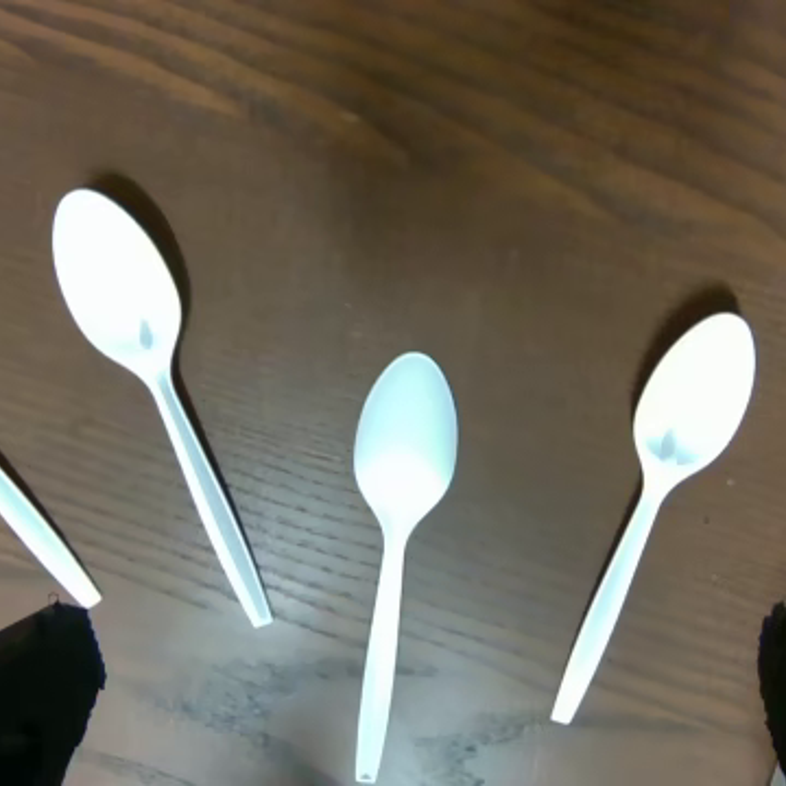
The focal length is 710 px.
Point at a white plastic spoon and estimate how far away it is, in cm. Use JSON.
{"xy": [112, 269], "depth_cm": 24.1}
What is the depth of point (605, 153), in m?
0.253
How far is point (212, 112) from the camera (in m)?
0.248
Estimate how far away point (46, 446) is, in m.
0.261
